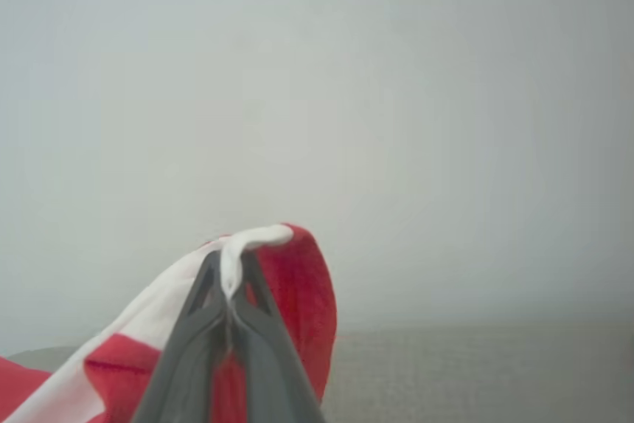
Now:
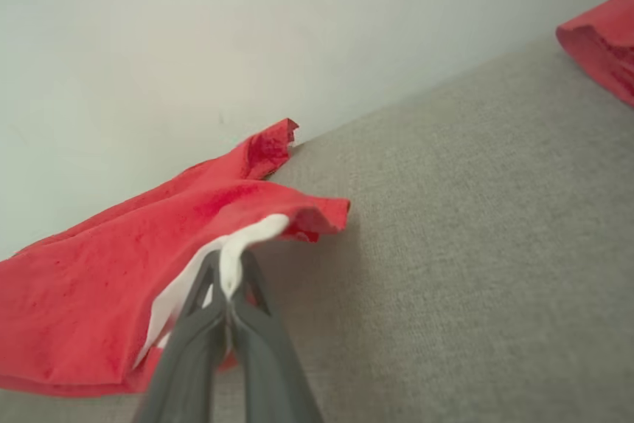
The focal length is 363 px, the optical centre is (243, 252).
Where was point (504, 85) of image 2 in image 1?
[598, 352]
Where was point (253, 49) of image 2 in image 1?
[372, 236]
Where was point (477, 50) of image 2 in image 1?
[552, 296]
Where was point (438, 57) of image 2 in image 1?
[519, 290]
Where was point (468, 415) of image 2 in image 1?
out of view
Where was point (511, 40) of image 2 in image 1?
[581, 297]
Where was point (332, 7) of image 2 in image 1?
[445, 229]
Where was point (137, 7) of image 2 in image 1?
[294, 178]
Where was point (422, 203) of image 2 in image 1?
out of view
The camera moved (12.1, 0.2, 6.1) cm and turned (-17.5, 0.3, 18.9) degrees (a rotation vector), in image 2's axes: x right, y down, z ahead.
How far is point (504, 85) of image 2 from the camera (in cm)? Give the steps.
Match in image 1: (598, 352)
Lens distortion: too large to triangulate
Depth ≈ 21.9 cm
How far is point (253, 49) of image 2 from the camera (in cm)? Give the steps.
Match in image 1: (372, 236)
Lens distortion: small
With the camera's turn undone = (372, 236) rotated by (17.5, -0.3, -18.9) degrees = (348, 76)
Parallax in x = 348 - 253 = 95 px
Pixels from centre = 348 - 243 = 105 px
Depth = (focal length × move right - pixels from centre × move ahead) / parallax = (363 × 12.1 - 105 × 6.1) / 95 = (4392.3 - 640.5) / 95 = 3751.8 / 95 = 39.5 cm
